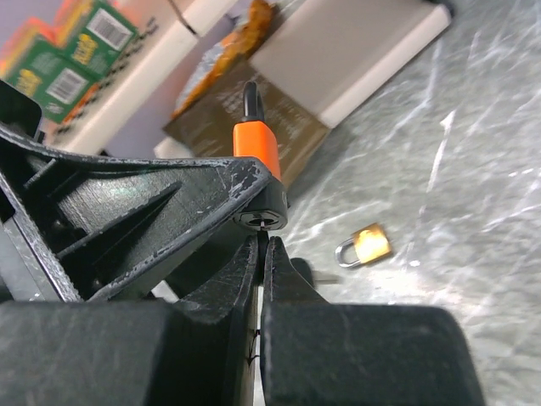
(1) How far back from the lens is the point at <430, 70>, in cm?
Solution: 39.7 cm, roughly.
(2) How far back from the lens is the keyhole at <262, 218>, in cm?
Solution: 15.0 cm, roughly.
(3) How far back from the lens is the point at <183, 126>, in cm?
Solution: 54.1 cm, roughly.
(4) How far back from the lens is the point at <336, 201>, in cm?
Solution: 40.2 cm, roughly.
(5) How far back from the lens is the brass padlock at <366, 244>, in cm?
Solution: 34.7 cm, roughly.
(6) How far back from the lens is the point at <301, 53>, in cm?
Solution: 50.9 cm, roughly.
